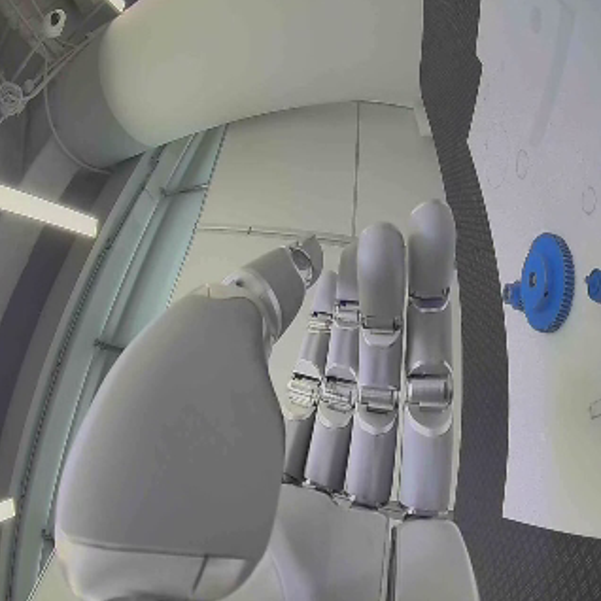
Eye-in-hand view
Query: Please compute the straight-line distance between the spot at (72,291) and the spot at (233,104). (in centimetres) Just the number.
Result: 135.6
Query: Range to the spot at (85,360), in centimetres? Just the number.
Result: 141.4
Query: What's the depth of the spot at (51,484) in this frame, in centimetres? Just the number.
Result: 115.0
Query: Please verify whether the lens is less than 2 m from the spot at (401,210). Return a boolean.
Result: True
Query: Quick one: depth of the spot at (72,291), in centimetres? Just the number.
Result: 124.1
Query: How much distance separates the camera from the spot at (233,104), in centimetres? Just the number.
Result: 110.7
